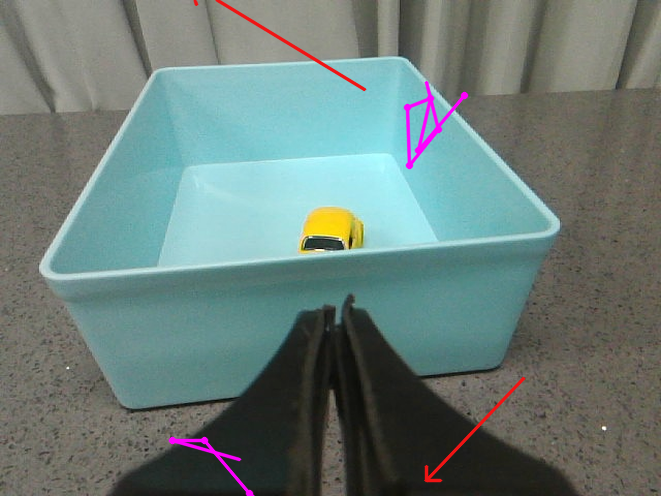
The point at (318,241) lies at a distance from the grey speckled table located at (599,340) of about 186 millimeters.
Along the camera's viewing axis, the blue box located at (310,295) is 237 millimeters out.
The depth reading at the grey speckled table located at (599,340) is 316 millimeters.
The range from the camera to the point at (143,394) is 269 millimeters.
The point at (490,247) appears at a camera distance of 233 millimeters.
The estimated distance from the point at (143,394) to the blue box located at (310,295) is 110 millimeters.
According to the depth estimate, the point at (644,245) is 397 millimeters from the camera.
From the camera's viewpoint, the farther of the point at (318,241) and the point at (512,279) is the point at (318,241).
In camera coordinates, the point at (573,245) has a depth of 399 millimeters.
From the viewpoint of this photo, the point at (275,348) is 259 millimeters away.
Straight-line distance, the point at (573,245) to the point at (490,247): 203 millimeters.
